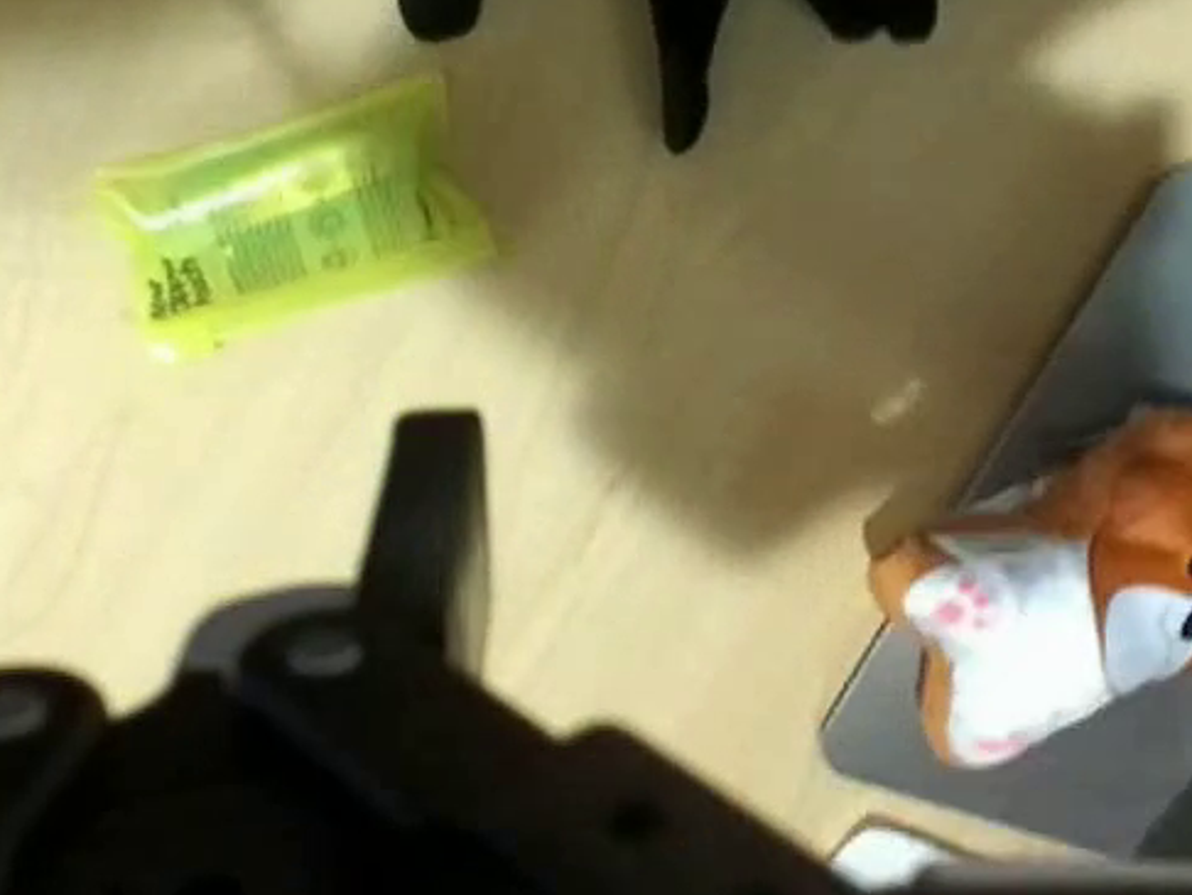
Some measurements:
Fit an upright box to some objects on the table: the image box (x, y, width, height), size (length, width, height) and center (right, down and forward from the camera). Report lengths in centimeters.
1. yellow plastic packet: [98, 76, 395, 284], [9.4, 5.4, 2.2], [-8.1, -6.3, 48.3] cm

